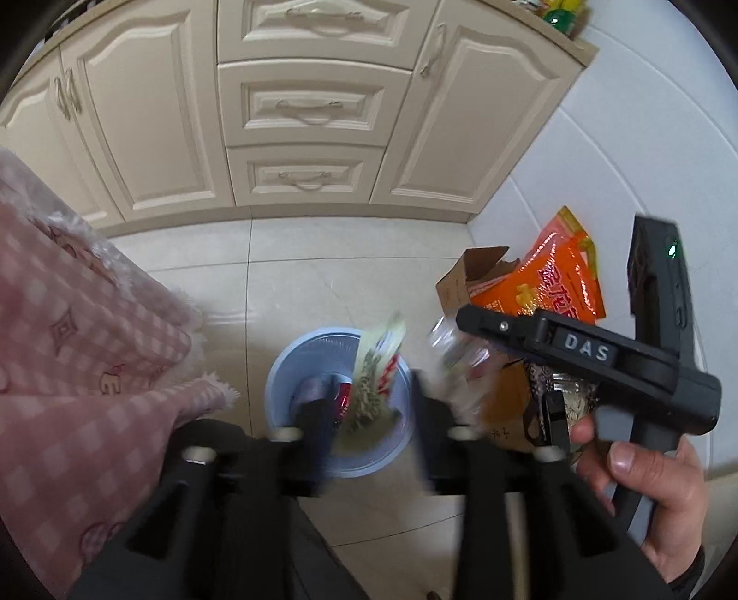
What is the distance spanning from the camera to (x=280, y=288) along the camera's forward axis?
0.768m

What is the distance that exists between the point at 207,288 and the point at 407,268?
0.610m

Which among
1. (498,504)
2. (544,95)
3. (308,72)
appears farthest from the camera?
(544,95)

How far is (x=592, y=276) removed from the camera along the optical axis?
50.7 cm

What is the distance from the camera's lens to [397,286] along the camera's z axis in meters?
0.860

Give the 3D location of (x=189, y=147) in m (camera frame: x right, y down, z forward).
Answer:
(-0.441, -0.392, 0.501)

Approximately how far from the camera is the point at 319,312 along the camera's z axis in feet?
2.518

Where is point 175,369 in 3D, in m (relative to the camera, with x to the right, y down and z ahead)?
(-0.211, 0.066, 0.248)

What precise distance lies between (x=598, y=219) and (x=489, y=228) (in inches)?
17.56

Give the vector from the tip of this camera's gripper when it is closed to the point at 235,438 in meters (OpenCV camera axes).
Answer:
(-0.103, 0.064, 0.053)

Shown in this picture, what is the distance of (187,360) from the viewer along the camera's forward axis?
0.263 meters

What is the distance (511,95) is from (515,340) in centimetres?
70.1

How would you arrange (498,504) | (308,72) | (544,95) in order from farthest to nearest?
1. (544,95)
2. (308,72)
3. (498,504)

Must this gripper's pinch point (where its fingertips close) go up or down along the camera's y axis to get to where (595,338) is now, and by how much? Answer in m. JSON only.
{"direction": "up", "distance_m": 0.021}

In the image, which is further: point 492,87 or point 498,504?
point 492,87

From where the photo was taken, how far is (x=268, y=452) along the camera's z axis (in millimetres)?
71

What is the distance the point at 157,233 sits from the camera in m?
0.729

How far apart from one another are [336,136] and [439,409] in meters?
0.679

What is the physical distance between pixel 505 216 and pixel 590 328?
855 mm

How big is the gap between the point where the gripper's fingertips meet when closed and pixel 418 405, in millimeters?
36

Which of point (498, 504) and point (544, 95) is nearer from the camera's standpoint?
point (498, 504)

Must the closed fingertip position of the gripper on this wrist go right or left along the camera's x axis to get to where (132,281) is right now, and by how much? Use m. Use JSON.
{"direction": "left", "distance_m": 0.198}

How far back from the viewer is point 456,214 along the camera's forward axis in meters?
0.978

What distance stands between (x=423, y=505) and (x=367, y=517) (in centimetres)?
15.3

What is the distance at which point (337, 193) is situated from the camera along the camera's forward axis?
78.5 cm

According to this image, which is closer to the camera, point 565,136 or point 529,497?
point 529,497

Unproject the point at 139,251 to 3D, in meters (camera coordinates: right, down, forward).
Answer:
(-0.764, -0.188, 0.690)
